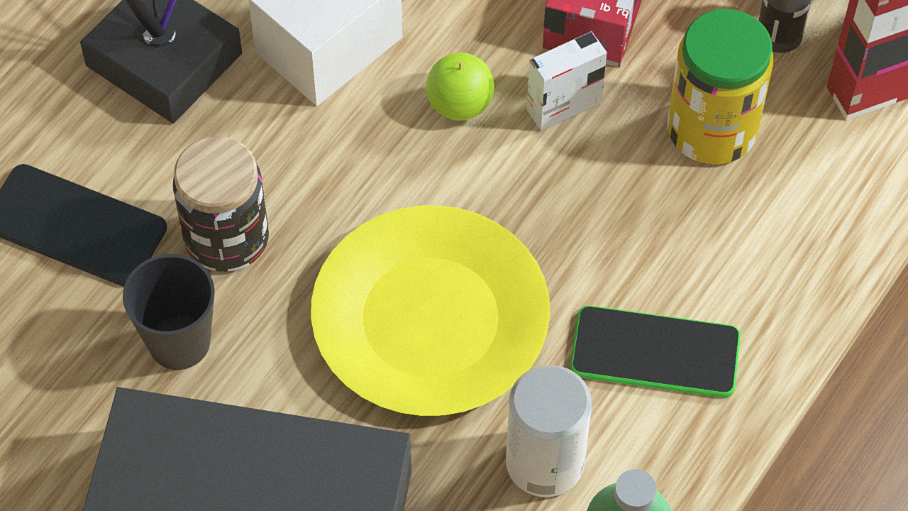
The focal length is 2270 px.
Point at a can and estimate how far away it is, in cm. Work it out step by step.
Location: (547, 430)
Edge pixels: (508, 426), (587, 436)
Size in pixels = sqrt((587 - 508)^2 + (436 - 426)^2) = 80 px
Physical size ≈ 6.4 cm
Depth = focal length * physical size / size in pixels = 2270 * 6.4 / 80 = 181.6 cm
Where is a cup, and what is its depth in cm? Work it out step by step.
Location: (172, 307)
Edge pixels: (148, 259), (204, 356)
Size in pixels = sqrt((204 - 148)^2 + (356 - 259)^2) = 112 px
Physical size ≈ 10.0 cm
Depth = focal length * physical size / size in pixels = 2270 * 10.0 / 112 = 202.7 cm
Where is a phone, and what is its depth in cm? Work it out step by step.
Location: (655, 351)
Edge pixels: (573, 339), (737, 362)
Size in pixels = sqrt((737 - 573)^2 + (362 - 339)^2) = 166 px
Physical size ≈ 14.2 cm
Depth = focal length * physical size / size in pixels = 2270 * 14.2 / 166 = 194.2 cm
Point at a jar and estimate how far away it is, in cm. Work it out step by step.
Location: (720, 86)
Edge pixels: (674, 77), (766, 95)
Size in pixels = sqrt((766 - 674)^2 + (95 - 77)^2) = 94 px
Physical size ≈ 8.2 cm
Depth = focal length * physical size / size in pixels = 2270 * 8.2 / 94 = 198.0 cm
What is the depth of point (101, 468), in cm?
182.5
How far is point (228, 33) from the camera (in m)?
2.081
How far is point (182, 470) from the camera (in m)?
1.824
